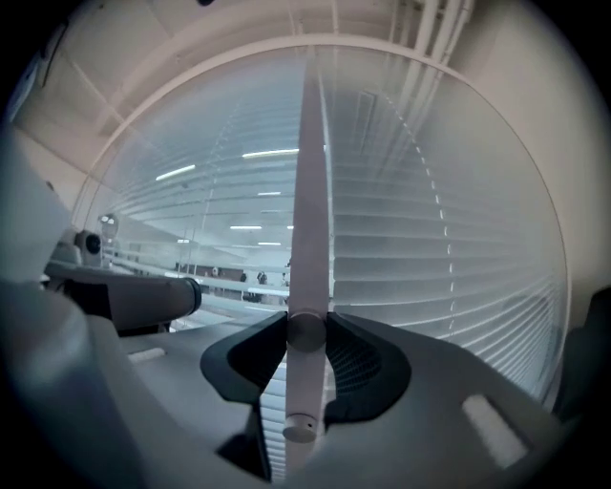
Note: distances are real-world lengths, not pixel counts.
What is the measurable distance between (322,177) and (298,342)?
150 millimetres

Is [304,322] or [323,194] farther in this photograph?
[323,194]

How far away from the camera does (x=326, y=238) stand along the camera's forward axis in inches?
4.97

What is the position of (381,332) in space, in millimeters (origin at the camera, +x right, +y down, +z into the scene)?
(38, 46, 61)

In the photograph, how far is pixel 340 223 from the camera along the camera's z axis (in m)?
0.16

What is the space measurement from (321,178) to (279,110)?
24.7cm

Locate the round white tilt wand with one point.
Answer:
(301, 428)

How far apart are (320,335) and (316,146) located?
178 millimetres

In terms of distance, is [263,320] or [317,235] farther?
[317,235]

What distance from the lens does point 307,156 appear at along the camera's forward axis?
13.8 cm

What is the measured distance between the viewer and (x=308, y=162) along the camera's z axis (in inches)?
5.48

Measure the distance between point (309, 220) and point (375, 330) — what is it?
0.10 m

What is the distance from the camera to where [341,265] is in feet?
0.48

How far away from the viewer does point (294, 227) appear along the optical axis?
12.7 centimetres

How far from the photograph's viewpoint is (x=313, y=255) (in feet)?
0.40

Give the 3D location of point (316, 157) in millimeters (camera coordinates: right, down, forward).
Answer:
(10, -89, 138)

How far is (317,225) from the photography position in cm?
12.8
